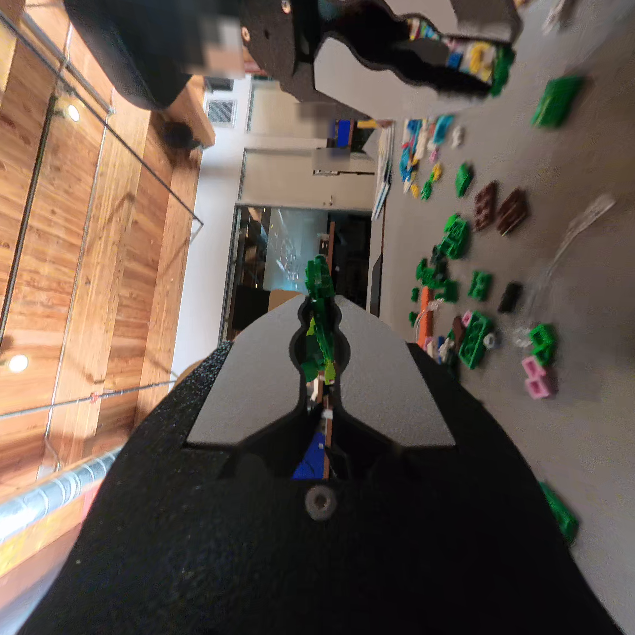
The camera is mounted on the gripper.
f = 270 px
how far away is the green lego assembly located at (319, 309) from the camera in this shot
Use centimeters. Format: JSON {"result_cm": 12.2}
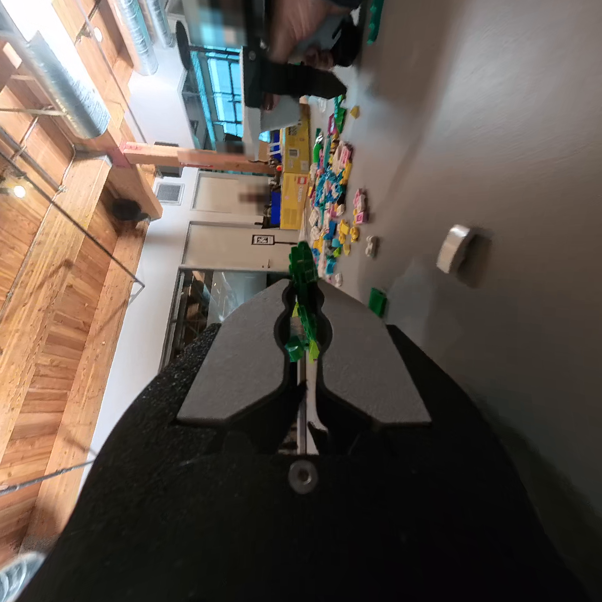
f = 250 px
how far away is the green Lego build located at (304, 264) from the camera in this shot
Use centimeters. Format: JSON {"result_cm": 12.6}
